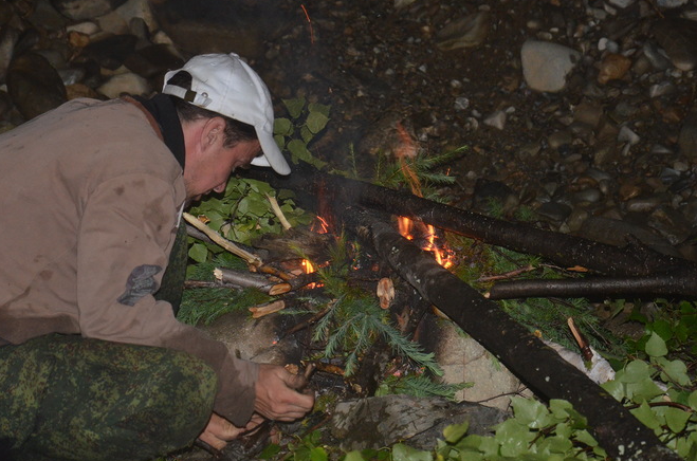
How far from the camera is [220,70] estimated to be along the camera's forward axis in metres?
3.40

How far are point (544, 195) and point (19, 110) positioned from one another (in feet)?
19.4

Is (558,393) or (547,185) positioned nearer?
(558,393)

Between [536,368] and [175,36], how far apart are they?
20.6 ft

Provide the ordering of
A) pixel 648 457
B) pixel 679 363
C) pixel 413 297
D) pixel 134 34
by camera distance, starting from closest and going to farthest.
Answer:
pixel 648 457 → pixel 679 363 → pixel 413 297 → pixel 134 34

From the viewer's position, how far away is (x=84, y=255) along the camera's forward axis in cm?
266

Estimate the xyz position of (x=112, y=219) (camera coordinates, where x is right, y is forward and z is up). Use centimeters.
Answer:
(-100, 267, 5)

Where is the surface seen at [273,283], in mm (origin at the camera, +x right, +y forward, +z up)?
(-499, 4176, -356)

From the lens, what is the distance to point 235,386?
3.17 m

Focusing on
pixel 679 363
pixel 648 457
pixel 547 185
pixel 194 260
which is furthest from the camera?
pixel 547 185

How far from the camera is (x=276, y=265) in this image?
430 cm

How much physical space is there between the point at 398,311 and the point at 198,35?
492cm

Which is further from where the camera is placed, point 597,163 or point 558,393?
point 597,163

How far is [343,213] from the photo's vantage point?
4.51 metres

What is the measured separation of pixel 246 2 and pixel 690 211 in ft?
18.1

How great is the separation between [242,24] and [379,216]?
158 inches

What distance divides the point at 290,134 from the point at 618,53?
3.66 meters

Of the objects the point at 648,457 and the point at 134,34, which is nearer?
the point at 648,457

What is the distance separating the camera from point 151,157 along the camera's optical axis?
2.84 meters

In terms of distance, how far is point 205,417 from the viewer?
10.0 ft

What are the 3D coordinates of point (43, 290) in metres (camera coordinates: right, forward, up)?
(-1.39, 2.88, -0.27)

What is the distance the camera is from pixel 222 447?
11.2 ft

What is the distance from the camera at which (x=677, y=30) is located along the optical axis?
620cm
